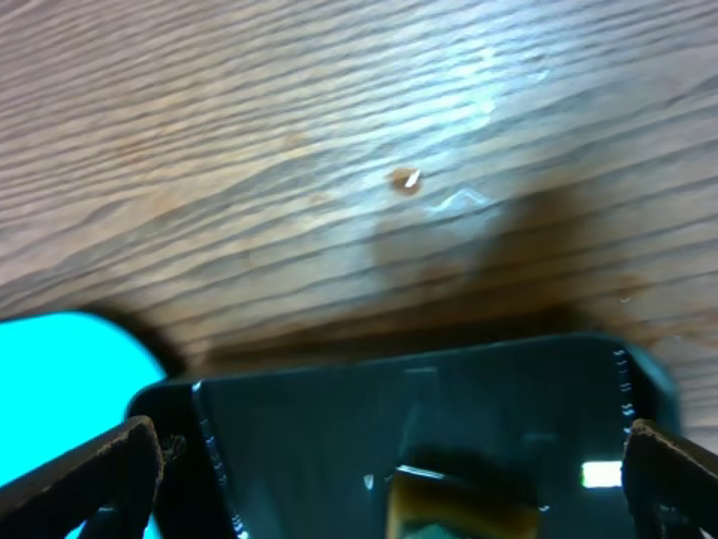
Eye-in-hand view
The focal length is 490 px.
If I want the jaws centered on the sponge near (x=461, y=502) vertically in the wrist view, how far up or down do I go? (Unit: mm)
Down: 87 millimetres
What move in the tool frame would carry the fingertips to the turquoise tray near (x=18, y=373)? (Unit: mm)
Left: 186 millimetres, down: 77 millimetres, forward: 123 millimetres
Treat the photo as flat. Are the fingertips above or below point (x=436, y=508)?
Above
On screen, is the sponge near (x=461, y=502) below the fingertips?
Yes
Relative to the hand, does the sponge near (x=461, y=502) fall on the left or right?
Right
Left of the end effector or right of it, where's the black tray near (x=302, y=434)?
Left
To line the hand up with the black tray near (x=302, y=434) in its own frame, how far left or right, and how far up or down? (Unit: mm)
Left: 37 millimetres, down: 78 millimetres
